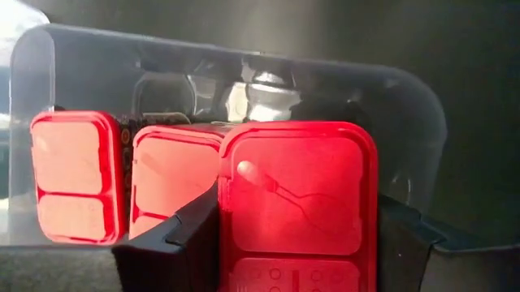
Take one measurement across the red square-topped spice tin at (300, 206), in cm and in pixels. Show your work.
Physical size ≈ 4.7 cm
Endpoints: (219, 206), (377, 206)
Apparent size = 377 − 219 = 158 px
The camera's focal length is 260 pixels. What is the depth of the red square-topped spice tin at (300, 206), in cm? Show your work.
Depth = focal length × physical size / apparent size = 260 × 4.7 / 158 = 7.7 cm
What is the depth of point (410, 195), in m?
0.17
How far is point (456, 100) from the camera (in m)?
0.16
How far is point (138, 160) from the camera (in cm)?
10.2
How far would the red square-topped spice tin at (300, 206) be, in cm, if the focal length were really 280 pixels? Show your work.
Depth = focal length × physical size / apparent size = 280 × 4.7 / 158 = 8.3 cm
